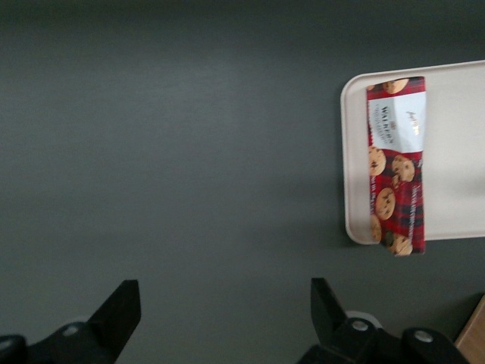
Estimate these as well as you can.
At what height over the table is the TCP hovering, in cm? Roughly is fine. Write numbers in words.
thirty-two centimetres

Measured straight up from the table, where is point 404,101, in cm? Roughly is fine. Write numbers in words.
nine centimetres

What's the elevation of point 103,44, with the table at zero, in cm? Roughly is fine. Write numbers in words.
zero centimetres

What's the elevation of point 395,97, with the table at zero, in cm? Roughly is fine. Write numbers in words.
eight centimetres

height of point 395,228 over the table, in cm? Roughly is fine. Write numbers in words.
seven centimetres

